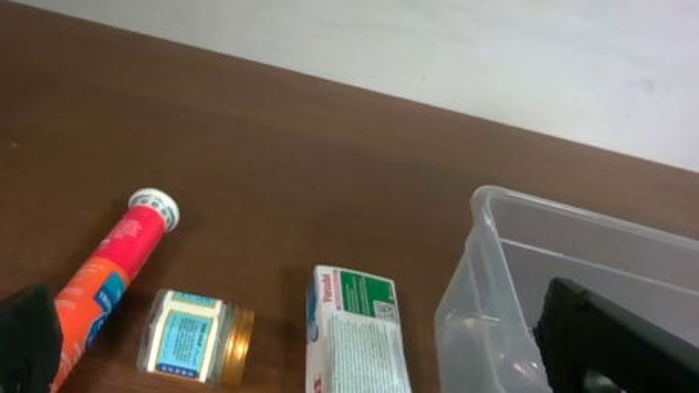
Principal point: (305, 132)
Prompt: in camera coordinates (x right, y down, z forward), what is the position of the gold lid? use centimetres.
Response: [-3.2, 10.0, 24.3]

